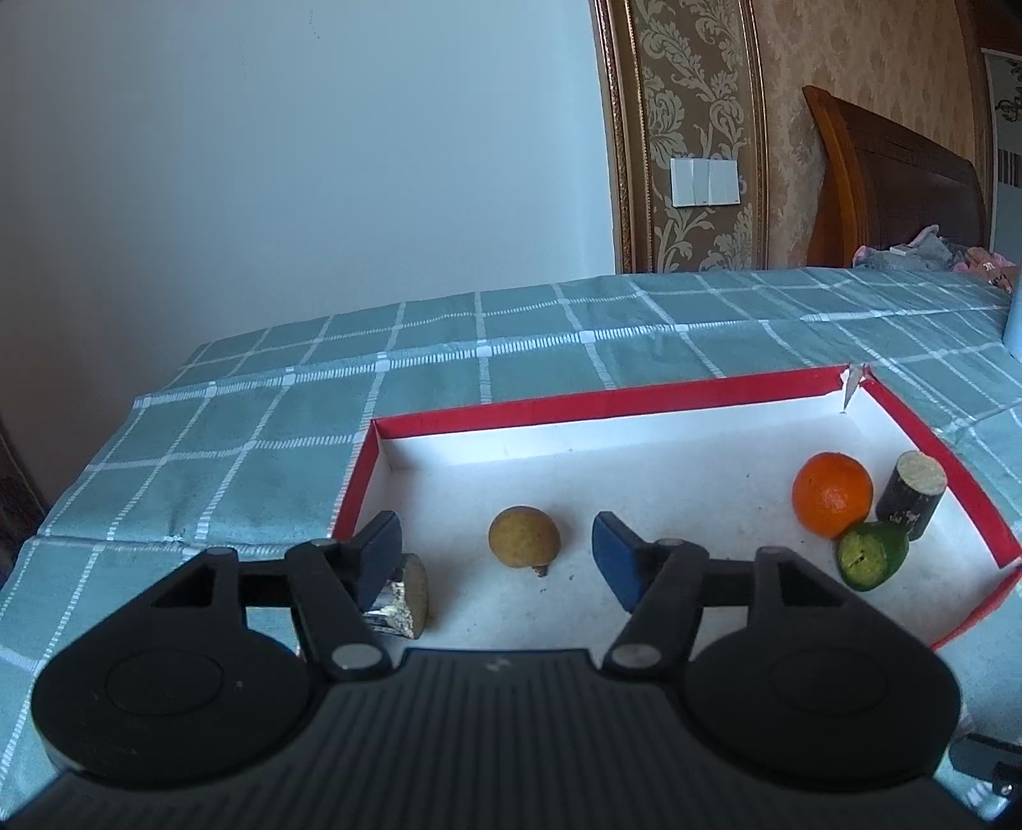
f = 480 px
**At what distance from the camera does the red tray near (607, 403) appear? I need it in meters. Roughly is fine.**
Its depth is about 0.26 m.

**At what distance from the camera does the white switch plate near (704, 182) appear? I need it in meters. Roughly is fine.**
Its depth is about 0.75 m.

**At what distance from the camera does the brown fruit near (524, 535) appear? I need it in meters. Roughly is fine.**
Its depth is about 0.19 m.

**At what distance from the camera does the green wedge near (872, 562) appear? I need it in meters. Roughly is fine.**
Its depth is about 0.15 m.

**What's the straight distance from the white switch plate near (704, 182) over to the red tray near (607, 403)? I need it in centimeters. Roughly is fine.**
roughly 71 cm

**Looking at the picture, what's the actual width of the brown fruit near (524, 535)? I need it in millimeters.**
Around 32 mm across.

